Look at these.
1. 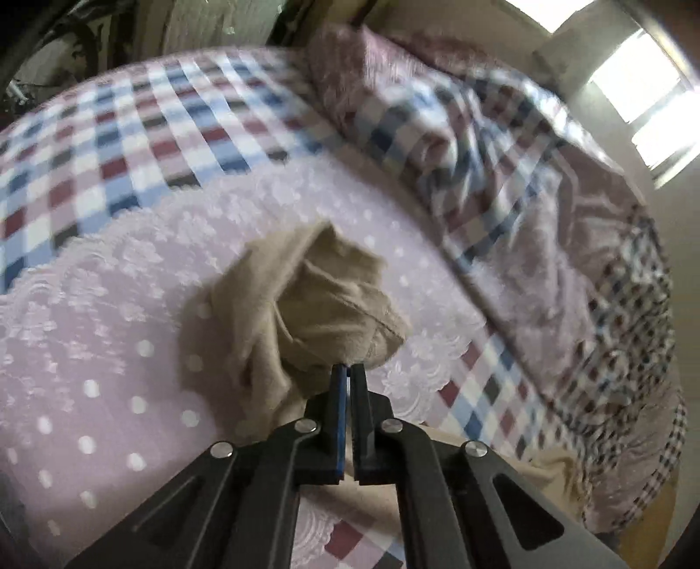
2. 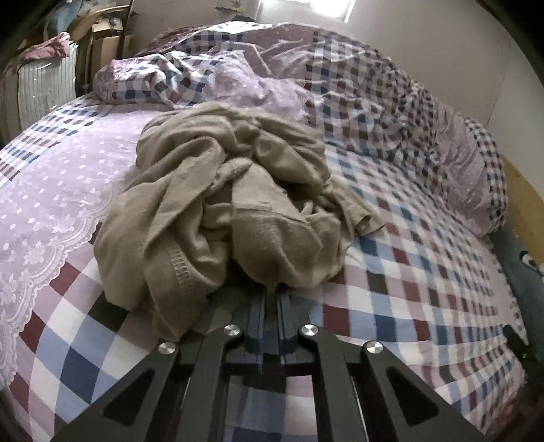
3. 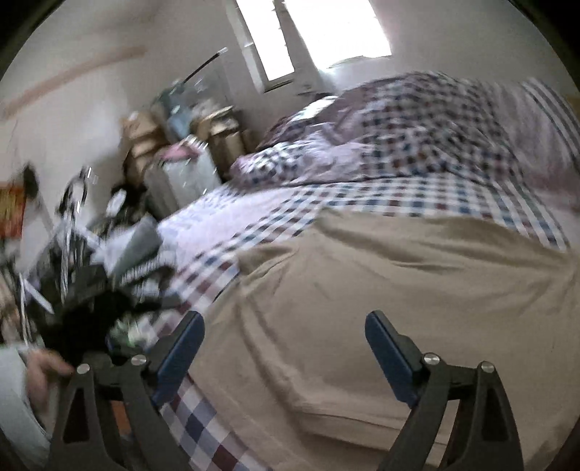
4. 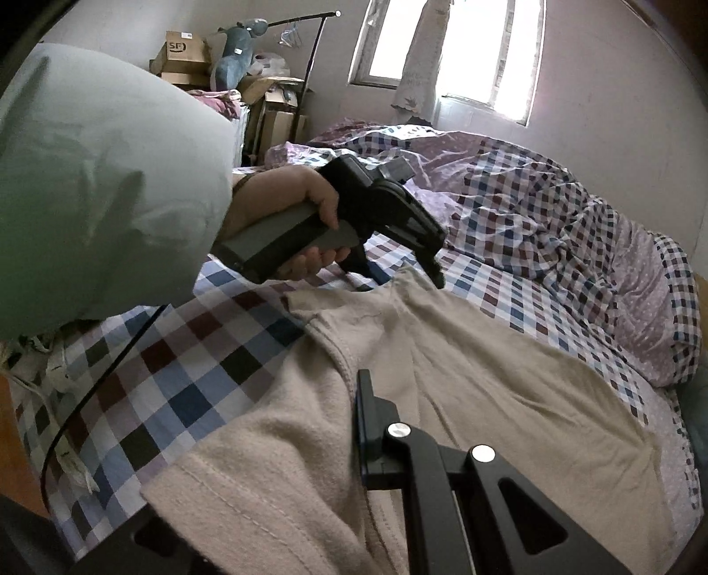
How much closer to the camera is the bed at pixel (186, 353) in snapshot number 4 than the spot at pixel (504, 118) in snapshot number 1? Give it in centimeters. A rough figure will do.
16 centimetres
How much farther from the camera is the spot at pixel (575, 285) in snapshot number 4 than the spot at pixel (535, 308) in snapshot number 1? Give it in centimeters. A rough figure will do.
23 centimetres
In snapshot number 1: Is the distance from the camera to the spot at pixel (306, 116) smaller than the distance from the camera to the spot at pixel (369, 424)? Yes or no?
no
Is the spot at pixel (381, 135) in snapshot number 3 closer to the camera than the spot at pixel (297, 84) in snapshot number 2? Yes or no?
no
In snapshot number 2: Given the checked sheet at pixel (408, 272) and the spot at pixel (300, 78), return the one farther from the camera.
the spot at pixel (300, 78)
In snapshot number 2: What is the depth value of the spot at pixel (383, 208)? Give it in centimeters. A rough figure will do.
approx. 27 centimetres
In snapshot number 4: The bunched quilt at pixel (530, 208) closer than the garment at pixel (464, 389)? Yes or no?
no
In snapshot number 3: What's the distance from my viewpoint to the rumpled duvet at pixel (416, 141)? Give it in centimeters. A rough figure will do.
approx. 52 centimetres
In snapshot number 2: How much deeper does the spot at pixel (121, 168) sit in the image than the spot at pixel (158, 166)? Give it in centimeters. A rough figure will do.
approx. 7 centimetres
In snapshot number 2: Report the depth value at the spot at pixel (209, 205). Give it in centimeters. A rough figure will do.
approx. 11 centimetres
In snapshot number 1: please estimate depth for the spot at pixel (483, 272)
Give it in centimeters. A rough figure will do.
approx. 27 centimetres
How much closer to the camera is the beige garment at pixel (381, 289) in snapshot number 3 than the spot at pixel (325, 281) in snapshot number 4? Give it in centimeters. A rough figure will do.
10 centimetres
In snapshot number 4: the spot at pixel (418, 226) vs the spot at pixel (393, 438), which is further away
the spot at pixel (418, 226)
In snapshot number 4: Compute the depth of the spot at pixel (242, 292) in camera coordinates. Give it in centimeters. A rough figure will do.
approx. 24 centimetres
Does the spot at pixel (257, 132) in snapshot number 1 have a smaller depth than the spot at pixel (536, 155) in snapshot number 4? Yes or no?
yes
